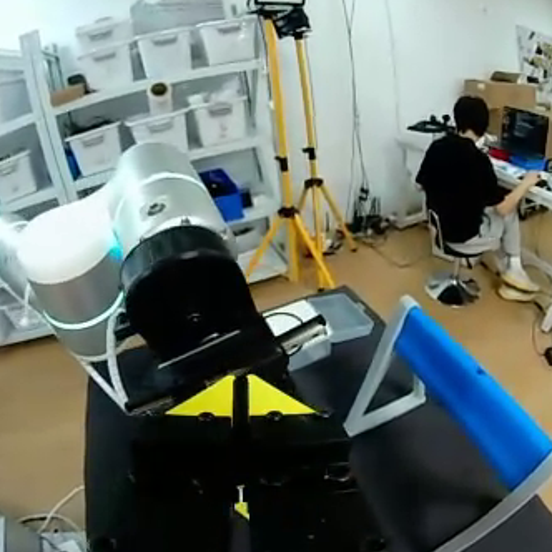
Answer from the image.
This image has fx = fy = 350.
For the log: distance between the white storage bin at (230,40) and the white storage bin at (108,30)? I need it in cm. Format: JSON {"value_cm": 63.4}
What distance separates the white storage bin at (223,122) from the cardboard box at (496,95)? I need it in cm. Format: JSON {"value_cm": 252.7}
